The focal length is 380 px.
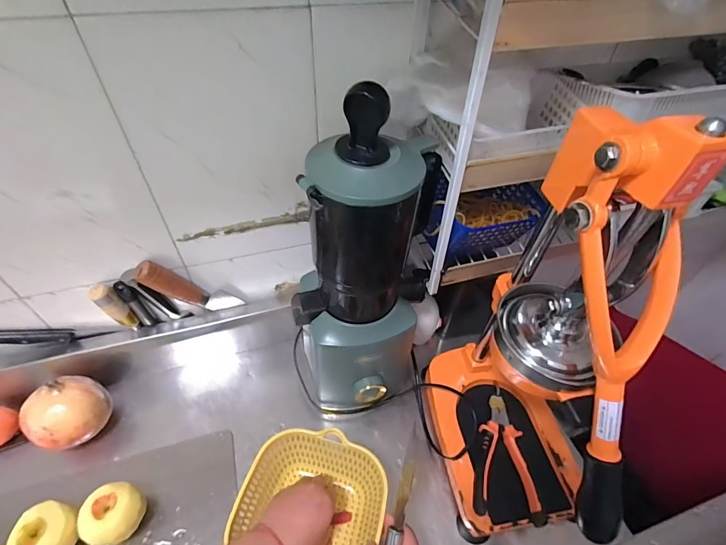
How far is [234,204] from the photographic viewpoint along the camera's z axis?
49.2cm

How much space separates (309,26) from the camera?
1.212 ft

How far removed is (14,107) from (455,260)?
1.659ft

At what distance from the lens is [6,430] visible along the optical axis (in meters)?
0.522

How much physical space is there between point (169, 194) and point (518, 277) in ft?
1.415

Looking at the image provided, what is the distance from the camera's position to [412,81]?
36.5 cm

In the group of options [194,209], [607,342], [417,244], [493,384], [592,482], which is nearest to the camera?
[607,342]

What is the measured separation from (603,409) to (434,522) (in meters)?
0.291

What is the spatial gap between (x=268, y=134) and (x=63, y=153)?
0.694ft

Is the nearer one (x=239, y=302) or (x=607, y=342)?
(x=607, y=342)

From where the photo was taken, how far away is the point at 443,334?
0.695 metres

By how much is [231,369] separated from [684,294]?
1.443 m

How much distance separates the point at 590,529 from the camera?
0.370 m

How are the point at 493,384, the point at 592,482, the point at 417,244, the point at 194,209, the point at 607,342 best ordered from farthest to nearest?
1. the point at 493,384
2. the point at 417,244
3. the point at 194,209
4. the point at 592,482
5. the point at 607,342

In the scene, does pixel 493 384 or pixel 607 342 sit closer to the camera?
pixel 607 342

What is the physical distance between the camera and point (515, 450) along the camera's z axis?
52.0 cm

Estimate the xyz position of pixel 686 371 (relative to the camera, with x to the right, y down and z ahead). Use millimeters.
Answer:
(744, 229, 867)

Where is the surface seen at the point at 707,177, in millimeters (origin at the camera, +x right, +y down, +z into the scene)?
(228, -63, 250)

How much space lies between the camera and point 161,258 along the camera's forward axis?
1.669 feet

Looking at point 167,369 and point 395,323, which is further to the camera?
point 167,369

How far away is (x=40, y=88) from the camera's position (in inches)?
13.69

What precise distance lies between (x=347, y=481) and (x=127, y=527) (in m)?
0.265

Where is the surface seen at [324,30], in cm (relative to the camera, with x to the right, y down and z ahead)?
(-3.8, -24.0, 37.3)
